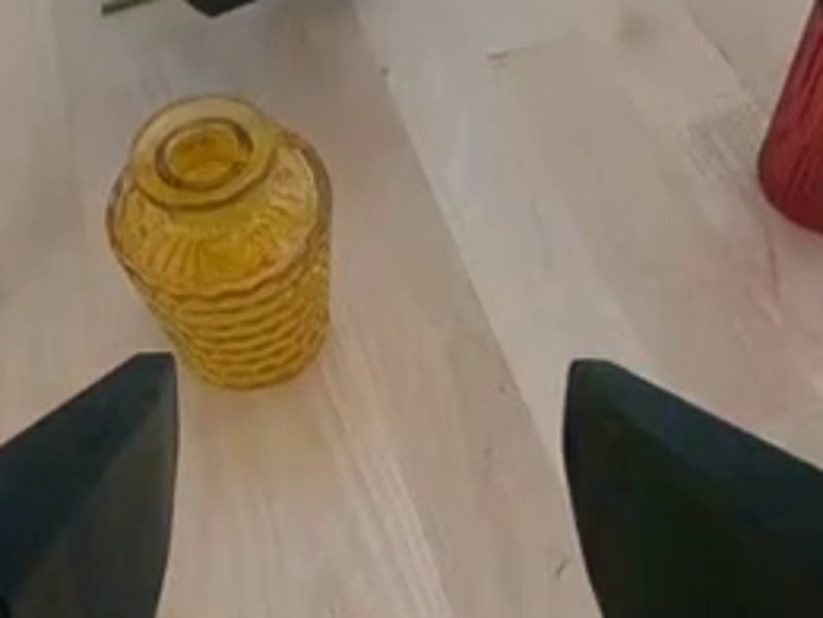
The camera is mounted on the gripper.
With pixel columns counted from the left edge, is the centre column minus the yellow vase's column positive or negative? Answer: positive
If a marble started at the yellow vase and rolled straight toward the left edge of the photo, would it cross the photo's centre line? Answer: no
